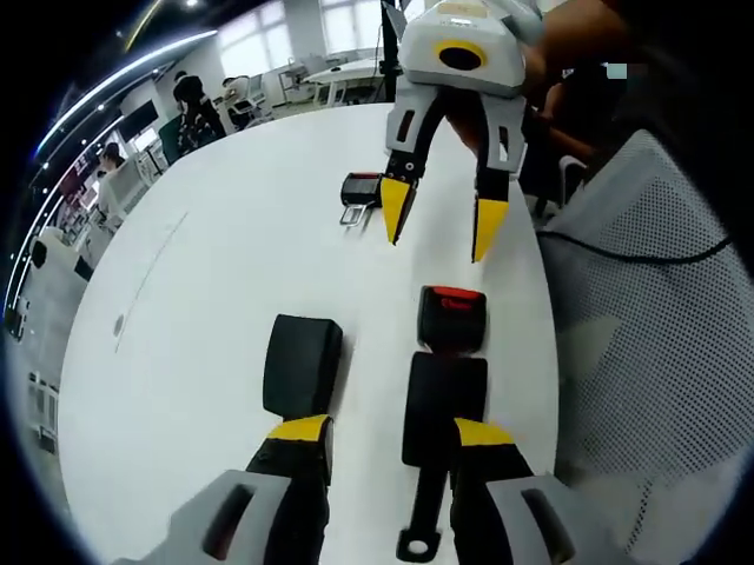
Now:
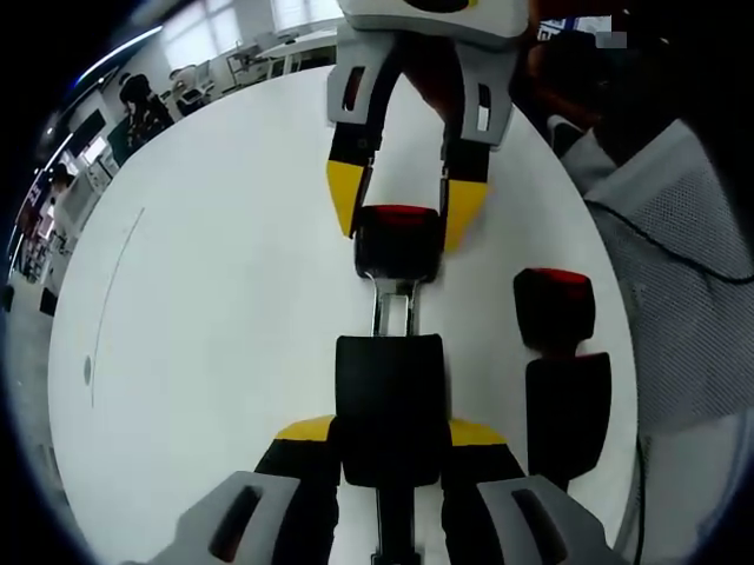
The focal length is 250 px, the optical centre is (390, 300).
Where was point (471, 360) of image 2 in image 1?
[370, 351]
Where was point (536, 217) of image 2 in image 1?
[470, 250]
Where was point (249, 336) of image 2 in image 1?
[240, 313]
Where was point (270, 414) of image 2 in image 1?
[238, 363]
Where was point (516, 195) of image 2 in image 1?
[457, 232]
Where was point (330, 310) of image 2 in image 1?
[290, 304]
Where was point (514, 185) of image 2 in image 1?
[459, 223]
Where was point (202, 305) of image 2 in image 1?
[216, 290]
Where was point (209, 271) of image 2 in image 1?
[225, 269]
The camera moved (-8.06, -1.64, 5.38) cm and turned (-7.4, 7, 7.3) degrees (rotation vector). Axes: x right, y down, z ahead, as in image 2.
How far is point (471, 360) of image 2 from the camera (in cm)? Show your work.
Match in image 1: (370, 351)
Lens distortion: small
Corrected for the turn = (370, 351) rotated by (7.4, -7, -7.3) degrees = (344, 323)
Disparity in x = 344 − 471 = -127 px
Pixels from centre = 344 − 390 = -46 px
Depth = (focal length × move right − pixels from centre × move ahead) ÷ disparity = (250 × (-8.06) − (-46) × 5.38) ÷ (-127) = (-2015 − (-247.48)) ÷ (-127) = -1767.52 ÷ (-127) = 13.9 cm
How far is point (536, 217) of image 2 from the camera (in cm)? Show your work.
Match in image 1: (470, 250)
Lens distortion: too large to triangulate
Depth ≈ 17.2 cm
